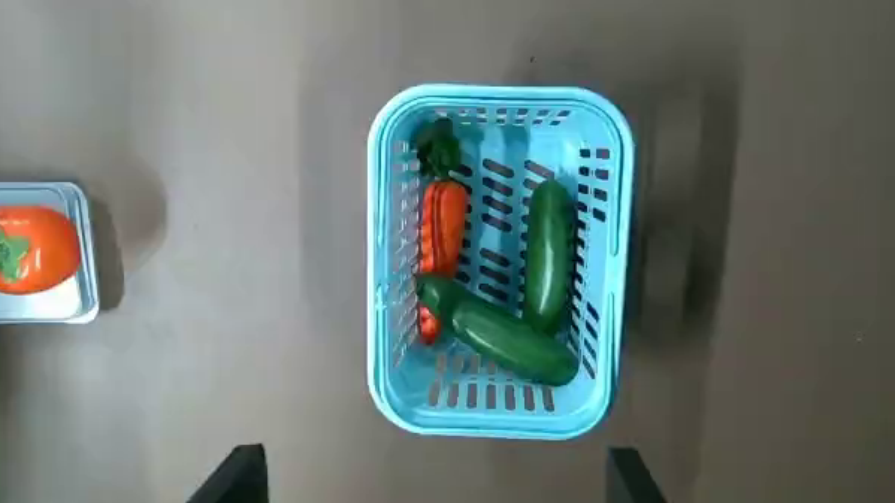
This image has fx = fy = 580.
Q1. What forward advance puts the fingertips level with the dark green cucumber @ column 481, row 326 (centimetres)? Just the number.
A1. 36.6

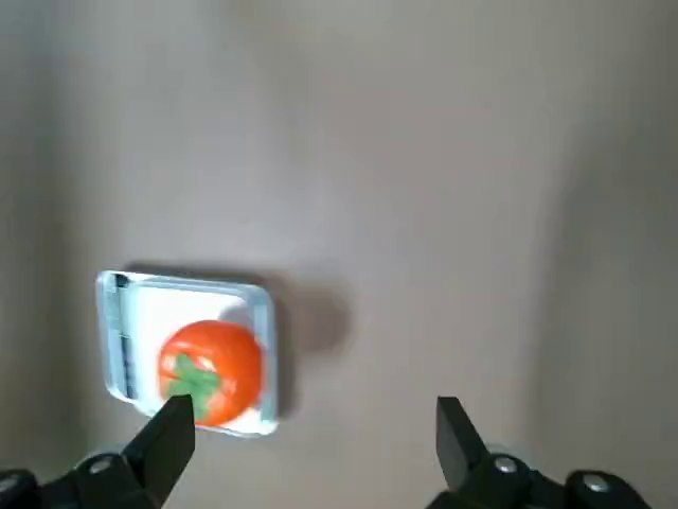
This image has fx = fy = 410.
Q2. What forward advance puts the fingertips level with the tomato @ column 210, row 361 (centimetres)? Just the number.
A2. 13.8

